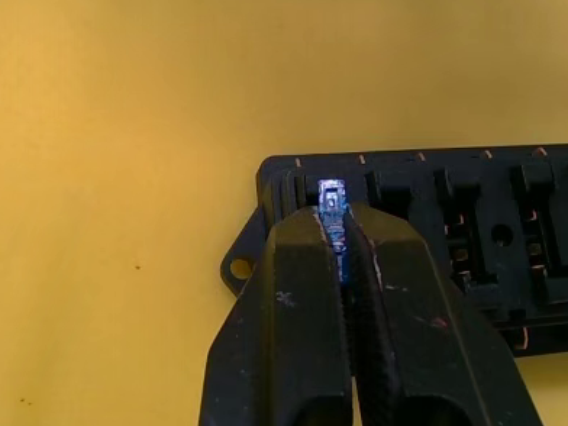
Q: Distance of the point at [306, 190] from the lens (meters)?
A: Roughly 0.114 m.
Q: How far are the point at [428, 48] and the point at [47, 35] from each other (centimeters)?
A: I get 9.7 cm.
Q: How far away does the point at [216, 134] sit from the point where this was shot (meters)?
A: The point at [216, 134] sits about 0.133 m away.
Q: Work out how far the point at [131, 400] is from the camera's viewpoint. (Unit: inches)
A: 4.6 in, roughly.
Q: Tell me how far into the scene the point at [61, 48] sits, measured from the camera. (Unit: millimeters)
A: Maybe 130 mm.
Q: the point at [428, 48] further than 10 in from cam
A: No.
